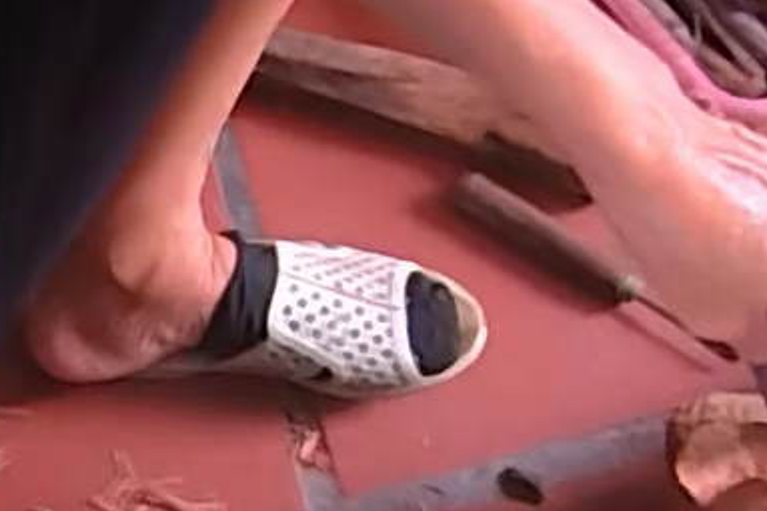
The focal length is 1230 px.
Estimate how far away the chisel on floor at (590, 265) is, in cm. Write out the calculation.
Edges: (453, 183), (728, 359)
Actual size ≈ 18.2 cm
Size in pixels = √((728 − 453)² + (359 − 183)²) = 326 px
Distance = focal length × actual size / size in pixels = 1230 × 18.2 / 326 = 68.7 cm
